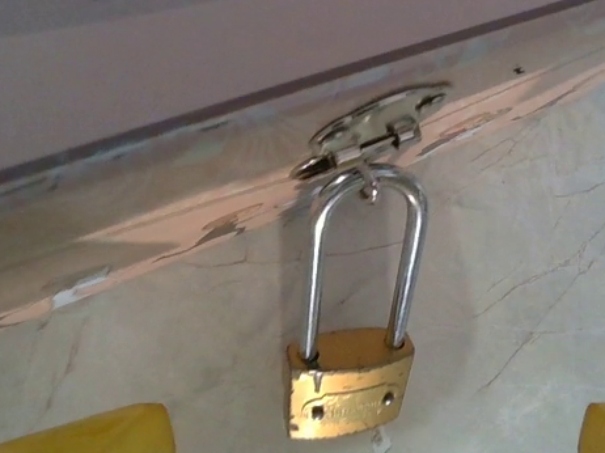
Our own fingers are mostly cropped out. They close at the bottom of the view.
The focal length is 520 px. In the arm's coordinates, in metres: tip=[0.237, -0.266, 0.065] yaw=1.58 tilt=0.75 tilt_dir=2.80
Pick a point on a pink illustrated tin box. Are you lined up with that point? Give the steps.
Pink illustrated tin box: pixel (224, 41)
Where the gripper would land if lowered vertically: (339, 418)
Error right in the picture ~ -0.031 m
Error up in the picture ~ 0.048 m
Picture right, in the arm's axes = (cos(yaw), sin(yaw)) = (cos(1.58), sin(1.58)) = (-0.009, 1.000)
Picture up, in the arm's axes = (-sin(yaw), cos(yaw)) = (-1.000, -0.009)
Move = error right * picture right + error up * picture up = -0.031 * (-0.009, 1.000) + 0.048 * (-1.000, -0.009) = (-0.048, -0.031) m
New position = tip + move = (0.237, -0.266) + (-0.048, -0.031) = (0.189, -0.297) m
Distance to move = sqrt((-0.048)**2 + (-0.031)**2) = 0.057 m
Lined up (within 0.02 m)? 0.057 >= 0.02, so no
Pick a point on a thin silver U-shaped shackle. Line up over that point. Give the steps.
Thin silver U-shaped shackle: pixel (312, 289)
Where the gripper would land if lowered vertically: (339, 418)
Error right in the picture ~ -0.009 m
Error up in the picture ~ 0.028 m
Picture right, in the arm's axes = (cos(yaw), sin(yaw)) = (cos(1.58), sin(1.58)) = (-0.009, 1.000)
Picture up, in the arm's axes = (-sin(yaw), cos(yaw)) = (-1.000, -0.009)
Move = error right * picture right + error up * picture up = -0.009 * (-0.009, 1.000) + 0.028 * (-1.000, -0.009) = (-0.028, -0.009) m
New position = tip + move = (0.237, -0.266) + (-0.028, -0.009) = (0.209, -0.275) m
Distance to move = sqrt((-0.028)**2 + (-0.009)**2) = 0.029 m
Lined up already (within 0.02 m)? 0.029 >= 0.02, so no
